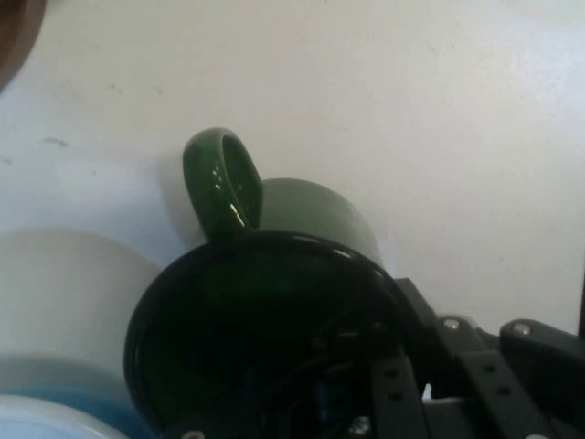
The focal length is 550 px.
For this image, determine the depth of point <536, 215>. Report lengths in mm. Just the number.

242

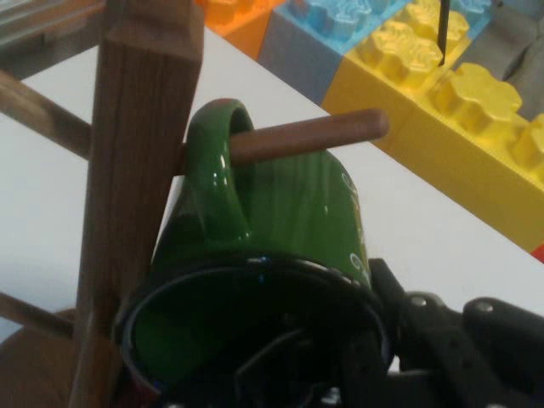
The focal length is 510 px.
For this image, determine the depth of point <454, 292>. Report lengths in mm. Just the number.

503

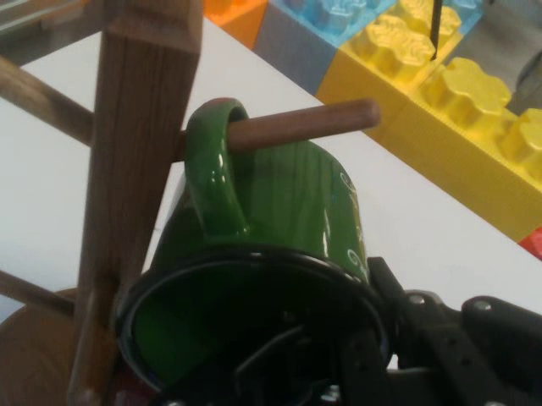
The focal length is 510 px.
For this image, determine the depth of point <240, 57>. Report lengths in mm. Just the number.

627

